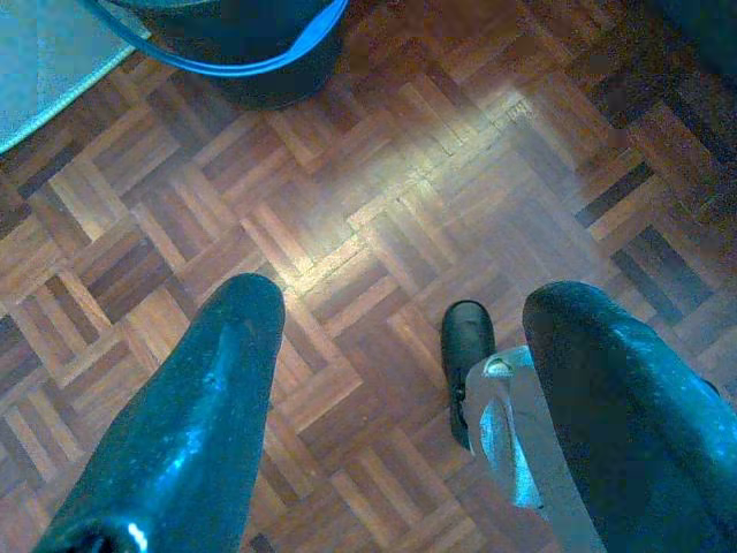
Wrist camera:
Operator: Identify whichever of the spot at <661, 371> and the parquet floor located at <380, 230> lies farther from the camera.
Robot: Probably the parquet floor located at <380, 230>.
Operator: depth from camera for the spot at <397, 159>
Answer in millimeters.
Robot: The depth is 669 mm.
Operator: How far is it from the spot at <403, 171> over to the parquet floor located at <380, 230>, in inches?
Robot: Roughly 3.7 in in a straight line.
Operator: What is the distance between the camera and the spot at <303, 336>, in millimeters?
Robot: Its depth is about 657 mm.
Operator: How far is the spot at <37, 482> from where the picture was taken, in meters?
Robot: I'd say 0.658 m.
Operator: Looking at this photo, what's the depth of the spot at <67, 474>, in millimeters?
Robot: Depth: 657 mm.
